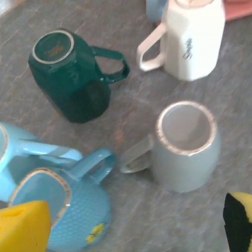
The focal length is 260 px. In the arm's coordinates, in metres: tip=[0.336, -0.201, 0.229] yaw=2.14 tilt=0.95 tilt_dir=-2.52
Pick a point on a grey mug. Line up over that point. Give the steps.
Grey mug: pixel (188, 143)
Going straight down, the gripper lands at: (154, 235)
Error right in the image ≈ 0.036 m
Error up in the image ≈ 0.067 m
Image right, in the arm's axes = (cos(yaw), sin(yaw)) = (cos(2.14), sin(2.14)) = (-0.539, 0.842)
Image up, in the arm's axes = (-sin(yaw), cos(yaw)) = (-0.842, -0.539)
Move = error right × image right + error up × image up = 0.036 × (-0.539, 0.842) + 0.067 × (-0.842, -0.539) = (-0.076, -0.006) m
Target = tip + move = (0.336, -0.201) + (-0.076, -0.006) = (0.260, -0.207) m
Length of the move = √((-0.076)² + (-0.006)²) = 0.076 m
Lined up already (within 0.02 m)? 0.076 ≥ 0.02, so no
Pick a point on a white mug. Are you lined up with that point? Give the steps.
White mug: pixel (195, 26)
Going straight down, the gripper lands at: (154, 235)
Error right in the image ≈ 0.058 m
Error up in the image ≈ 0.206 m
Image right, in the arm's axes = (cos(yaw), sin(yaw)) = (cos(2.14), sin(2.14)) = (-0.539, 0.842)
Image up, in the arm's axes = (-sin(yaw), cos(yaw)) = (-0.842, -0.539)
Move = error right × image right + error up × image up = 0.058 × (-0.539, 0.842) + 0.206 × (-0.842, -0.539) = (-0.205, -0.062) m
Target = tip + move = (0.336, -0.201) + (-0.205, -0.062) = (0.131, -0.263) m
Length of the move = √((-0.205)² + (-0.062)²) = 0.214 m
Lined up (within 0.02 m)? 0.214 ≥ 0.02, so no
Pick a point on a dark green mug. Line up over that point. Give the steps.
Dark green mug: pixel (67, 75)
Going straight down, the gripper lands at: (154, 235)
Error right in the image ≈ -0.083 m
Error up in the image ≈ 0.152 m
Image right, in the arm's axes = (cos(yaw), sin(yaw)) = (cos(2.14), sin(2.14)) = (-0.539, 0.842)
Image up, in the arm's axes = (-sin(yaw), cos(yaw)) = (-0.842, -0.539)
Move = error right × image right + error up × image up = -0.083 × (-0.539, 0.842) + 0.152 × (-0.842, -0.539) = (-0.083, -0.152) m
Target = tip + move = (0.336, -0.201) + (-0.083, -0.152) = (0.253, -0.353) m
Length of the move = √((-0.083)² + (-0.152)²) = 0.173 m
Lined up already (within 0.02 m)? 0.173 ≥ 0.02, so no
